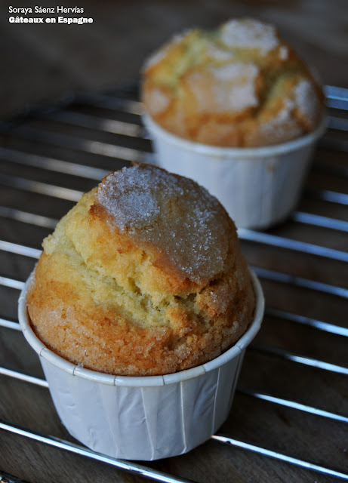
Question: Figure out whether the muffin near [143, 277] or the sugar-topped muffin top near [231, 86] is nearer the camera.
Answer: The muffin.

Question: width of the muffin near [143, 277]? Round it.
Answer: 6 centimetres.

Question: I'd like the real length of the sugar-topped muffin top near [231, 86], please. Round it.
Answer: 7 centimetres.

